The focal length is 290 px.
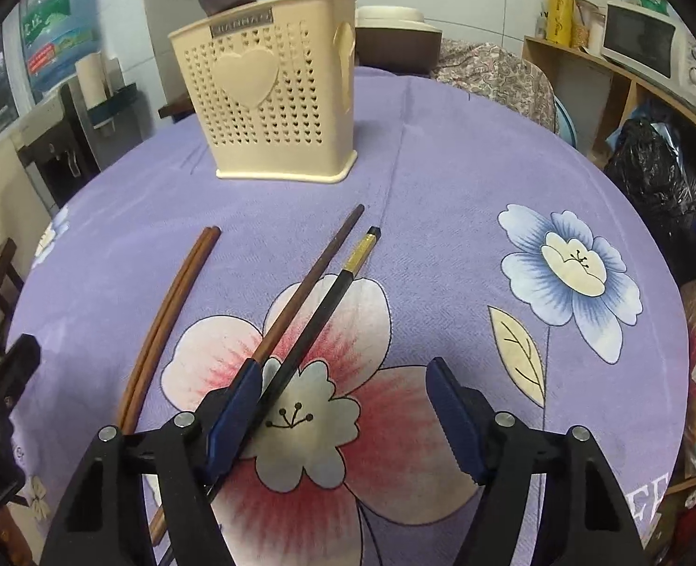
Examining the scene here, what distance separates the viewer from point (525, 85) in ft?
1.71

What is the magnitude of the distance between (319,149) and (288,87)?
5.6cm

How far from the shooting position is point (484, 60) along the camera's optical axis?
499mm

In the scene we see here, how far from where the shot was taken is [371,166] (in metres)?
0.24

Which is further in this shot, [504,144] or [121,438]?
[504,144]

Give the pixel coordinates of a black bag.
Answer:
[656,172]

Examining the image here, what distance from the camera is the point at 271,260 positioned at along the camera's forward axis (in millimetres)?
175

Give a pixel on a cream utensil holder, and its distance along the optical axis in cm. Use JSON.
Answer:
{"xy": [271, 106], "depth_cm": 18.0}

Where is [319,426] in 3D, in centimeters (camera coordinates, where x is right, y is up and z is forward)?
(-1.2, -6.2, 11.4)

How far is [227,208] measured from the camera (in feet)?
0.70

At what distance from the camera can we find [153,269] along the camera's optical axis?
0.18 metres

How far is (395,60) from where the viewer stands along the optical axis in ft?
1.74

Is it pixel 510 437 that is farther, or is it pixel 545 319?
pixel 545 319

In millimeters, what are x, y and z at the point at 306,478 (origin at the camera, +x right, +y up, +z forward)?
(-17, -82, 100)

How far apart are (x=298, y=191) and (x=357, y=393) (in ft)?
0.54

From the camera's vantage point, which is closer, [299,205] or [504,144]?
[299,205]

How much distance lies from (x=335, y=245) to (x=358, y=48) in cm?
66.2

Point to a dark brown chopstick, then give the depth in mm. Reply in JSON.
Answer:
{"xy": [315, 271], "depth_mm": 166}

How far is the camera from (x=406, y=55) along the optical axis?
515 millimetres

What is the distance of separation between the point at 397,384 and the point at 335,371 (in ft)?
0.10
